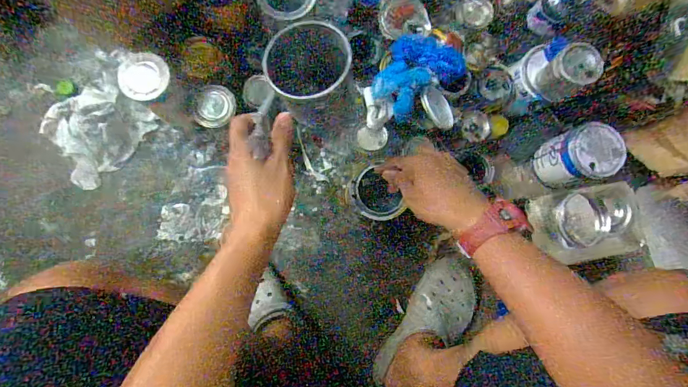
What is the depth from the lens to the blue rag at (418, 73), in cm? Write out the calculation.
Edges: (373, 99), (450, 45)
Real size parallel to the image plane: about 17.6 cm
Size in the image = sqrt((450 - 373)^2 + (99 - 45)^2) = 94 px
Focal length: about 370 px
Depth = focal length * real size / size in the image = 370 * 17.6 / 94 = 69.3 cm
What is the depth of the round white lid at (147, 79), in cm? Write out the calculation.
Edges: (116, 76), (170, 76)
Real size parallel to the image plane: about 8.2 cm
Size in the image = 170 - 116 = 54 px
Depth = focal length * real size / size in the image = 370 * 8.2 / 54 = 56.2 cm
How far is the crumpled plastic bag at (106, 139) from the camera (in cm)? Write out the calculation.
Edges: (71, 182), (149, 109)
Real size parallel to the image plane: about 20.1 cm
Size in the image = sqrt((149 - 71)^2 + (182 - 109)^2) = 107 px
Depth = focal length * real size / size in the image = 370 * 20.1 / 107 = 69.5 cm
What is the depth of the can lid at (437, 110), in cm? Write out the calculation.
Edges: (427, 86), (448, 129)
Real size parallel to the image plane: about 9.0 cm
Size in the image = sqrt((448 - 427)^2 + (129 - 86)^2) = 48 px
Depth = focal length * real size / size in the image = 370 * 9.0 / 48 = 69.4 cm
